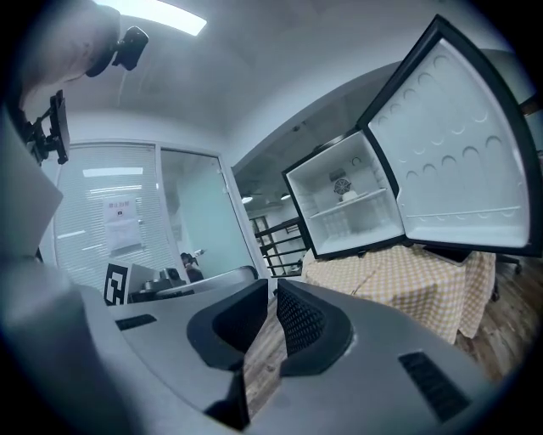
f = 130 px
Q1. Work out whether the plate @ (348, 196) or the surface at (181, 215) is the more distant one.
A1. the surface at (181, 215)

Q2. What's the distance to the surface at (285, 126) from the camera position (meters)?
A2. 1.45 m

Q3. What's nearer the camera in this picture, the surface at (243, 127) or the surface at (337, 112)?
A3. the surface at (243, 127)

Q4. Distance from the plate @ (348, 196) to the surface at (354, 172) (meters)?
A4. 0.16 m

